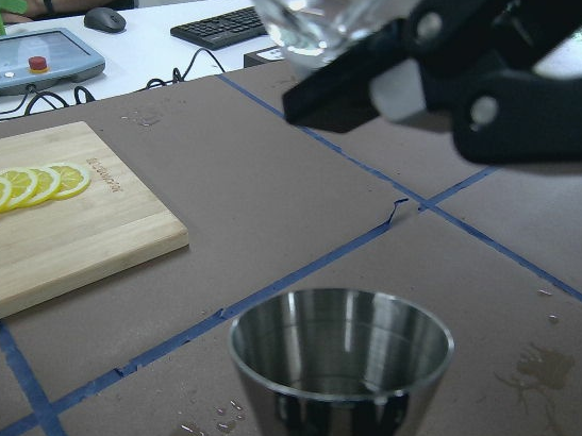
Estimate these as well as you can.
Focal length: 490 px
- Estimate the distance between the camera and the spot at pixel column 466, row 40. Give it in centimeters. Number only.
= 10
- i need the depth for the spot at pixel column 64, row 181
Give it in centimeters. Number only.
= 46
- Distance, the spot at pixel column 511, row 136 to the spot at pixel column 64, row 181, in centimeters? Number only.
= 45
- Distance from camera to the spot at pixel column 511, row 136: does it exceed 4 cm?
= yes
